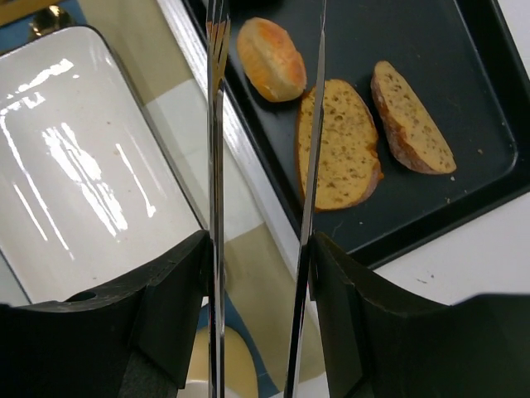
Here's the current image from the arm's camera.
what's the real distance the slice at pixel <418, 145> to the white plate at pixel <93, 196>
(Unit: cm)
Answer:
~27.2cm
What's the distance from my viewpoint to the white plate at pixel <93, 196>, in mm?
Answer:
~277mm
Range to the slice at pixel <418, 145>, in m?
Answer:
~0.251m
